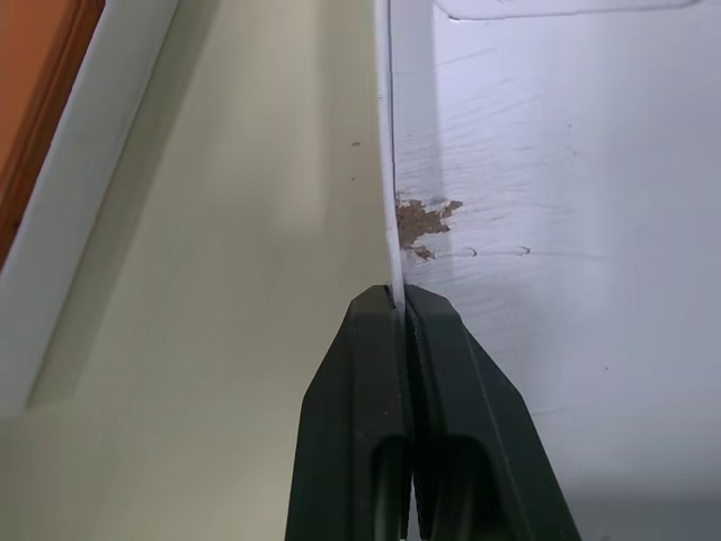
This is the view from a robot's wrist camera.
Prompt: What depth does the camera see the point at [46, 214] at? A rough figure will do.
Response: It's 105 millimeters away.

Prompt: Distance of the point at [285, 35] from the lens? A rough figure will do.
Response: Somewhere near 131 millimeters.

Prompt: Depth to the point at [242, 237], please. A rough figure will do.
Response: Close to 124 millimeters.

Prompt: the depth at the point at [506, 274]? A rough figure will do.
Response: Looks like 106 millimeters.

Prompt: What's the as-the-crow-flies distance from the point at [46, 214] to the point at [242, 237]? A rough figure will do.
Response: Around 47 millimeters.

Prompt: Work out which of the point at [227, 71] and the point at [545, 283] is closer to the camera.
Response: The closer one is the point at [545, 283].

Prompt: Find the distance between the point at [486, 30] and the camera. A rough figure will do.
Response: Its depth is about 116 millimeters.

